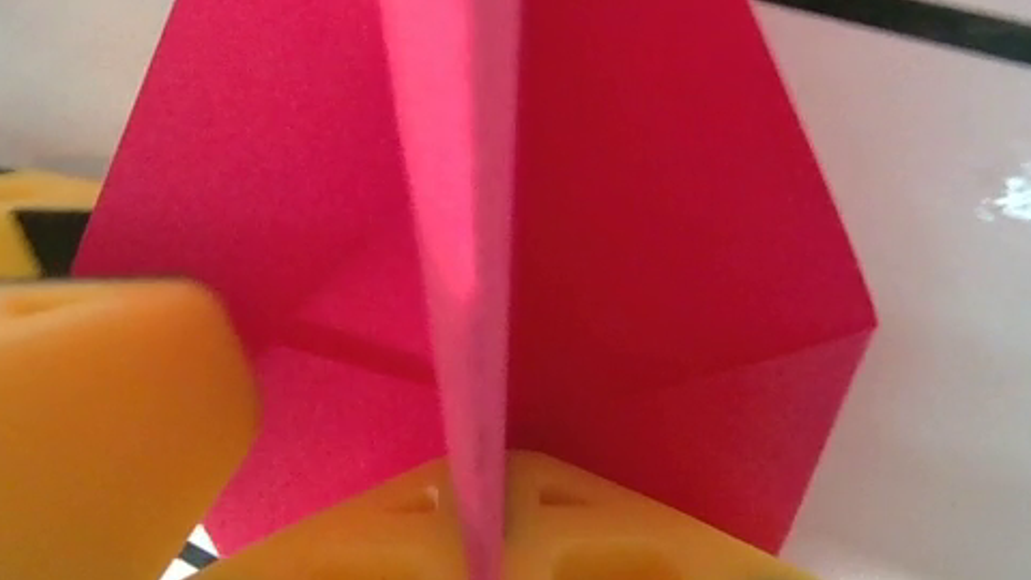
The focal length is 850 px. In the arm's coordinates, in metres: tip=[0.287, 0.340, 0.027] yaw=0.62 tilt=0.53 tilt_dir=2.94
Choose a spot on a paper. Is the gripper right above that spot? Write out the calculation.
Paper: at (606, 310)
Where the gripper would land: (529, 454)
Gap right in the picture ≈ 0.013 m
Gap up in the picture ≈ 0.022 m
Picture right, in the arm's axes = (cos(yaw), sin(yaw)) = (cos(0.62), sin(0.62)) = (0.814, 0.581)
Picture up, in the arm's axes = (-sin(yaw), cos(yaw)) = (-0.581, 0.814)
Move = gap right × picture right + gap up × picture up = 0.013 × (0.814, 0.581) + 0.022 × (-0.581, 0.814) = (-0.002, 0.025) m
Target = tip + move = (0.287, 0.340) + (-0.002, 0.025) = (0.285, 0.365) m
Length of the move = √((-0.002)² + 0.025²) = 0.025 m
Lined up (within 0.02 m)? 0.025 ≥ 0.02, so no
